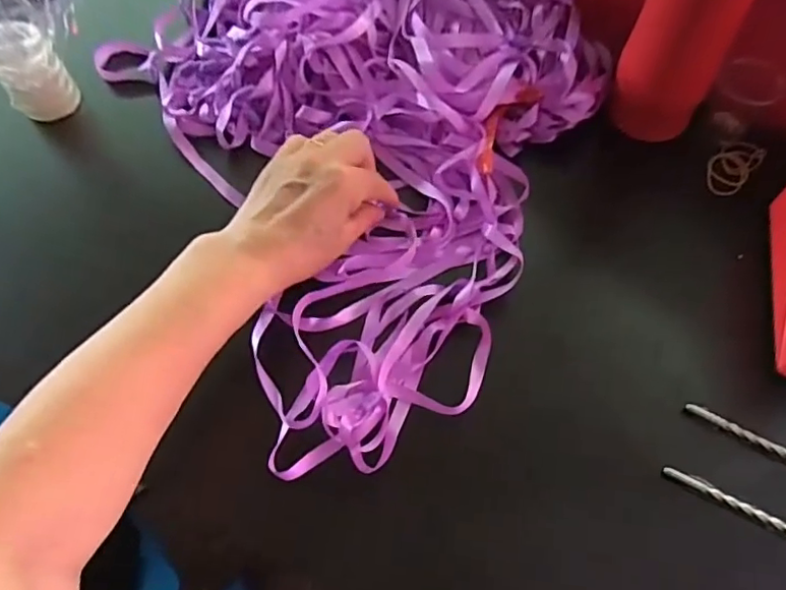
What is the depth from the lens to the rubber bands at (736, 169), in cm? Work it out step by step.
Opposite edges: (751, 143), (711, 193)
True size across the line of sight ~ 5.3 cm
Apparent size = sqrt((751 - 711)**2 + (193 - 143)**2) = 64 px
Focal length ~ 590 px
Depth = focal length * true size / apparent size = 590 * 5.3 / 64 = 48.9 cm
